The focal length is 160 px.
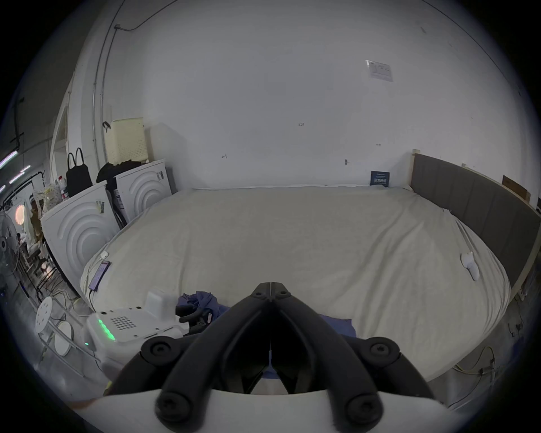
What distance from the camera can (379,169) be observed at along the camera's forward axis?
107.1 centimetres

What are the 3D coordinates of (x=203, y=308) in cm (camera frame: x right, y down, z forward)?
(-12.8, 17.7, 25.7)

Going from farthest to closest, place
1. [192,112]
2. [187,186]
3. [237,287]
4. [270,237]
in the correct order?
[187,186]
[192,112]
[270,237]
[237,287]

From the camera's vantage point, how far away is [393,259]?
0.41m

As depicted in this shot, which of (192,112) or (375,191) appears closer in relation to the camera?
(375,191)

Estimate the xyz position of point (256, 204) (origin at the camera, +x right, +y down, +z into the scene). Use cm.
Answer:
(-8.0, -6.7, 88.0)

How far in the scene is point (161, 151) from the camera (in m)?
1.35

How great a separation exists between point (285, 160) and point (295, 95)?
0.52 metres

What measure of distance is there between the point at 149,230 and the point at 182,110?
1153 millimetres

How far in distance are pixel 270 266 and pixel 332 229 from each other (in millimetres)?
302

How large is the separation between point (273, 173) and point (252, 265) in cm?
93.9

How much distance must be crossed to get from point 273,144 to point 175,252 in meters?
1.01

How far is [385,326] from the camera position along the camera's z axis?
0.24 metres

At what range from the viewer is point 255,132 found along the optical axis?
113.9 cm

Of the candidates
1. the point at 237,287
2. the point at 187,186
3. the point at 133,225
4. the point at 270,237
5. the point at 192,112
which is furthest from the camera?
the point at 187,186

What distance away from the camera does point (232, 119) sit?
1113mm

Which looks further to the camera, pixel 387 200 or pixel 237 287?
pixel 387 200

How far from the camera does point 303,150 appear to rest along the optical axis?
1.14 metres

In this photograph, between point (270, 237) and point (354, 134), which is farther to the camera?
point (354, 134)

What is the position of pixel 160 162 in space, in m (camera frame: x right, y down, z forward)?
(-1.019, -0.500, 1.199)

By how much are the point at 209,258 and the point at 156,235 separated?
0.38m

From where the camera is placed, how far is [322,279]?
0.40 meters

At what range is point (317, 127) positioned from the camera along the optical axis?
1.04 metres
